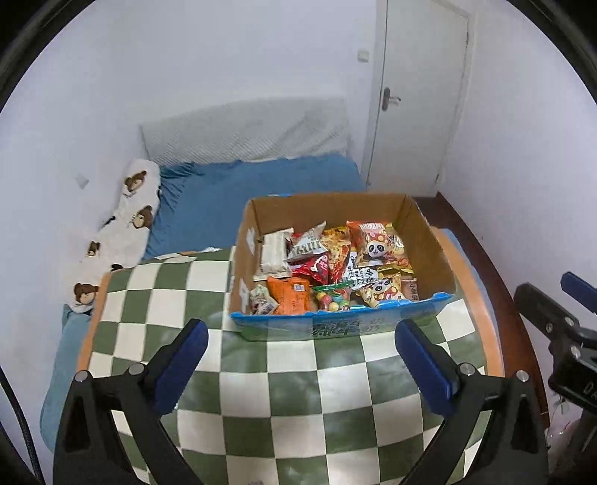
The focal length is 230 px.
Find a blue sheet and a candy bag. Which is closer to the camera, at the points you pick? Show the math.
Blue sheet: pixel (204, 199), depth ~ 117.8 cm
Candy bag: pixel (291, 292), depth ~ 37.1 cm
Depths: 37.1 < 117.8
Closer to the camera: candy bag
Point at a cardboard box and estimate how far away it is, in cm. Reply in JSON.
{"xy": [266, 214], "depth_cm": 45.0}
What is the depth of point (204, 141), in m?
1.348
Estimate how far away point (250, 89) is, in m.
1.177
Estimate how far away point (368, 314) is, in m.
0.279
